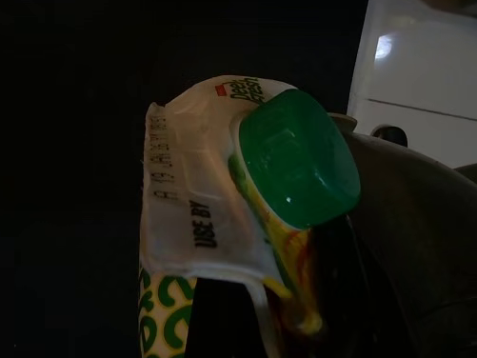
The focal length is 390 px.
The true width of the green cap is 0.7in.
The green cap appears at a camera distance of 2.6in.
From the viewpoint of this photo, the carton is 2.7in away.
